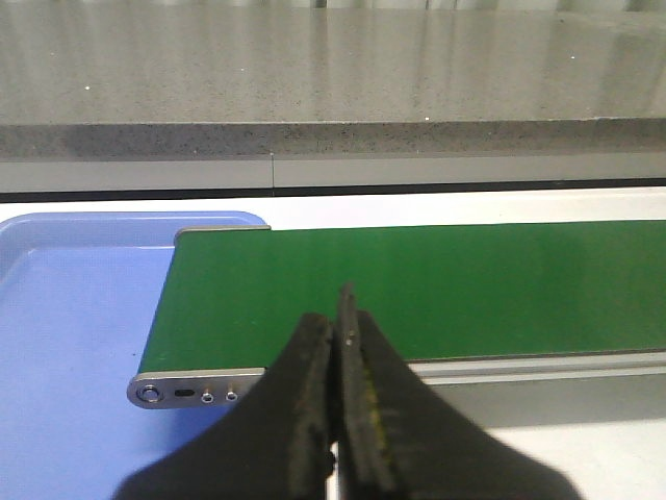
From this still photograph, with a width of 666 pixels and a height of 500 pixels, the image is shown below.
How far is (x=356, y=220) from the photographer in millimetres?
578

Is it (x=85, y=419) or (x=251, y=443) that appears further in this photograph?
(x=85, y=419)

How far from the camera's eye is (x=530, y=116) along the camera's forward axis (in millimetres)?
613

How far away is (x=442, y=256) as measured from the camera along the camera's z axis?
41.1 centimetres

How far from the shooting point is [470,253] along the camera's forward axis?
416 millimetres

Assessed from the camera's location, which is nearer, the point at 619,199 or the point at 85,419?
the point at 85,419

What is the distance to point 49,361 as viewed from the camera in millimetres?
392

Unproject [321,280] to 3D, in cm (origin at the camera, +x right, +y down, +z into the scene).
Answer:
(-1.0, 4.1, 38.4)

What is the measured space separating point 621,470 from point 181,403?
286 millimetres

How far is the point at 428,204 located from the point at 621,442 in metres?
0.32

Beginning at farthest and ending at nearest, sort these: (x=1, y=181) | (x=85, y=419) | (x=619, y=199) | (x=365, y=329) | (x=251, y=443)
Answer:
(x=619, y=199)
(x=1, y=181)
(x=85, y=419)
(x=365, y=329)
(x=251, y=443)

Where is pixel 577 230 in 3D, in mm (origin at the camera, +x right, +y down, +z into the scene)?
(214, 4, 452)

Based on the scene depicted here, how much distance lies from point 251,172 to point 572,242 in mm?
349

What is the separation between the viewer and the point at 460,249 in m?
0.42

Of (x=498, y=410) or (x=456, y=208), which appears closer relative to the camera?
(x=498, y=410)

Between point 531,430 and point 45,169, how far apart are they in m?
0.54

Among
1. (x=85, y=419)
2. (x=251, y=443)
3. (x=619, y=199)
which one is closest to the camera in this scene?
(x=251, y=443)

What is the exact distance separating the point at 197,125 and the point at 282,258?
0.23m

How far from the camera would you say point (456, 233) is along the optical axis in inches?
17.26

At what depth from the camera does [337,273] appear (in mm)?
391

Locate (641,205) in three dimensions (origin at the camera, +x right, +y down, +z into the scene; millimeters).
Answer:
(370, -25, 619)

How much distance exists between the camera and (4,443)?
13.17 inches

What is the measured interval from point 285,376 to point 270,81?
0.64 m
